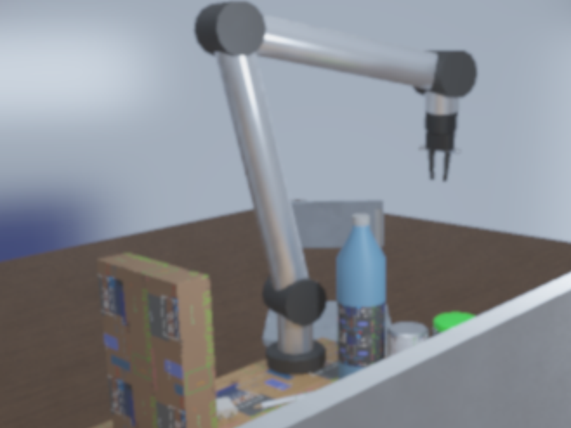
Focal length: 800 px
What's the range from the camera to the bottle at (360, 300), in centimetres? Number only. 141
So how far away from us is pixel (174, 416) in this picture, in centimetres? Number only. 116
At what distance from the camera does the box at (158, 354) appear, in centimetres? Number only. 117
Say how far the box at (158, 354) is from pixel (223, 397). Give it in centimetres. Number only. 29
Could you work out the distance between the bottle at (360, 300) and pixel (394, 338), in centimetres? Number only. 9
